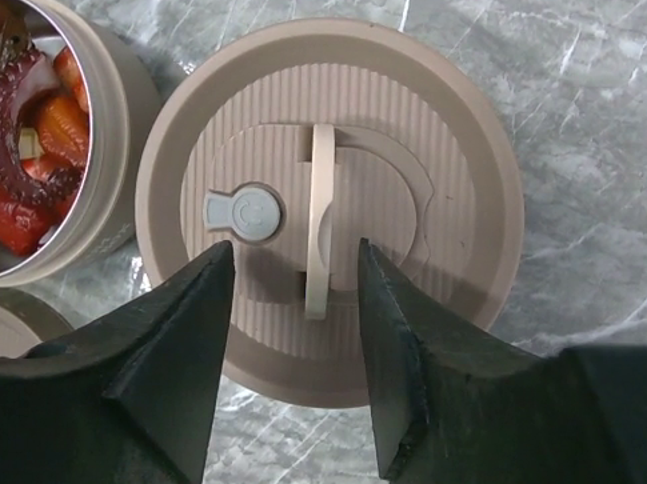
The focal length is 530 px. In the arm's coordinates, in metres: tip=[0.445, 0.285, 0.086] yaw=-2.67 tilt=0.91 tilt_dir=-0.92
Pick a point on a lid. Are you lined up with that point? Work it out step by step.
Lid: pixel (320, 136)
Spot straight below the gripper: (298, 252)
Error right in the picture ≈ 0.009 m
Error up in the picture ≈ 0.033 m
Picture right, in the arm's axes = (cos(yaw), sin(yaw)) = (cos(-2.67), sin(-2.67)) = (-0.891, -0.454)
Picture up, in the arm's axes = (-sin(yaw), cos(yaw)) = (0.454, -0.891)
Move = error right × picture right + error up × picture up = 0.009 × (-0.891, -0.454) + 0.033 × (0.454, -0.891) = (0.007, -0.033) m
Target = tip + move = (0.445, 0.285) + (0.007, -0.033) = (0.452, 0.252) m
Length of the move = √(0.007² + (-0.033)²) = 0.034 m
Lined up (within 0.02 m)? 0.034 ≥ 0.02, so no
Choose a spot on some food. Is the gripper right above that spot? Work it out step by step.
Food: pixel (15, 196)
Spot straight below the gripper: (298, 252)
Error right in the picture ≈ -0.117 m
Error up in the picture ≈ 0.016 m
Picture right, in the arm's axes = (cos(yaw), sin(yaw)) = (cos(-2.67), sin(-2.67)) = (-0.891, -0.454)
Picture up, in the arm's axes = (-sin(yaw), cos(yaw)) = (0.454, -0.891)
Move = error right × picture right + error up × picture up = -0.117 × (-0.891, -0.454) + 0.016 × (0.454, -0.891) = (0.112, 0.039) m
Target = tip + move = (0.445, 0.285) + (0.112, 0.039) = (0.557, 0.324) m
Length of the move = √(0.112² + 0.039²) = 0.119 m
Lined up (within 0.02 m)? 0.119 ≥ 0.02, so no
